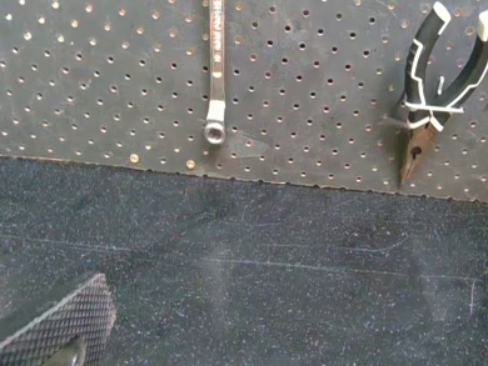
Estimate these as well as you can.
Q1. relative position of the pegboard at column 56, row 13 wrt fingertips in gripper coords
Measure in metres. Leave out the unit. Use signs: + is right and up and forward.
A1. [-0.203, 0.027, 0.243]

Q2. Does the end effector have to travel left to line up with the pliers? Yes or no?
A2. No

Q3. What's the camera's distance to the pliers? Measure in metres. Leave out the unit.
A3. 0.306

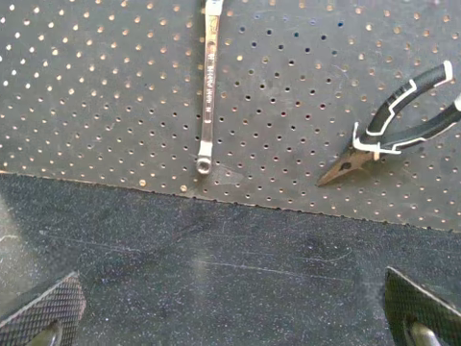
Q4. relative position of the pegboard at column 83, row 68 wrt fingertips in gripper coords
Measure in metres. Leave out the unit. Count right and up and forward as positive.
A4. [-0.167, 0.027, 0.262]

Q5. Does the end effector have to travel left to line up with the pliers? Yes or no?
A5. No

Q6. What's the camera's distance to the pliers? Measure in metres. Leave out the unit.
A6. 0.300

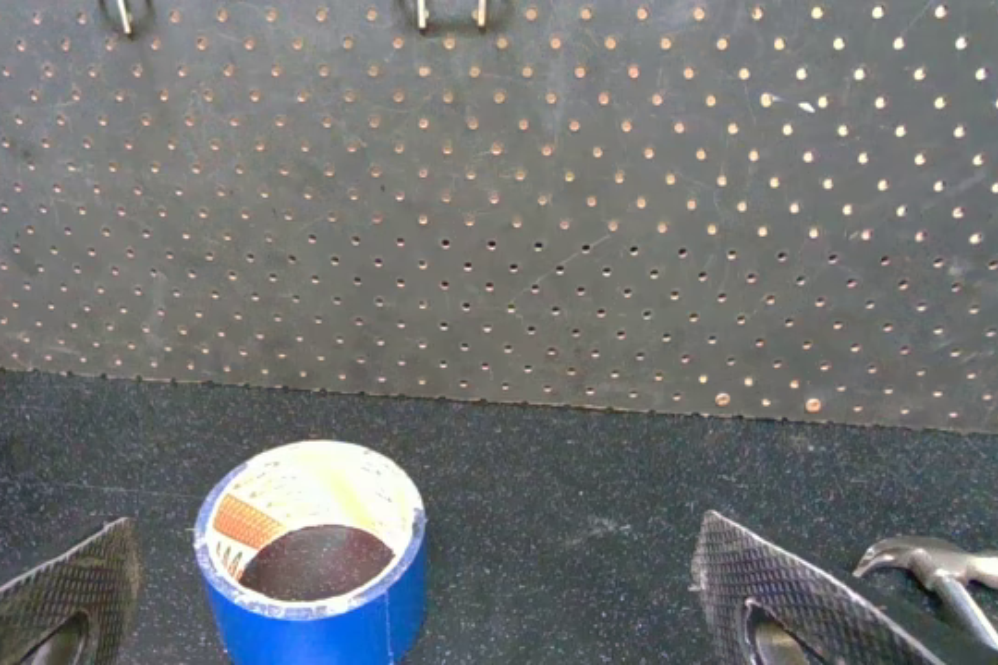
Q7. relative position of the hammer wrt fingertips in gripper coords
Measure in metres. Leave out the unit. Count right and up and forward as positive.
A7. [0.223, -0.133, 0.111]

Q8. Does the end effector have to travel left to line up with the blue tape roll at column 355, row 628? Yes or no?
A8. Yes

Q9. What's the camera's distance to the pegboard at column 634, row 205? Measure in metres. Leave out the unit.
A9. 0.314

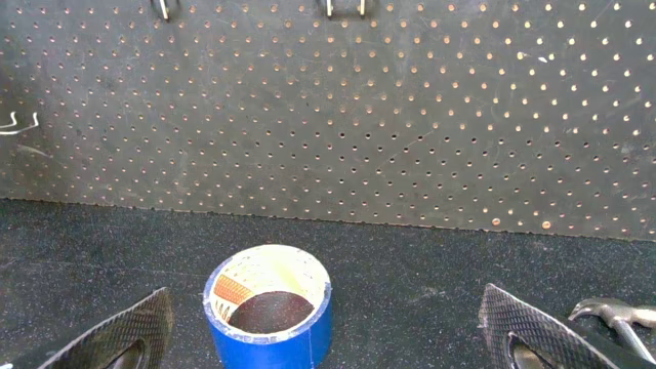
Q10. relative position of the hammer wrt fingertips in gripper coords
Measure in metres. Leave out the unit. Count right and up and forward as positive.
A10. [0.223, -0.133, 0.111]

Q11. Does the end effector have to travel left to line up with the blue tape roll? Yes or no?
A11. Yes

Q12. What's the camera's distance to the blue tape roll? Measure in metres. Leave out the unit.
A12. 0.215

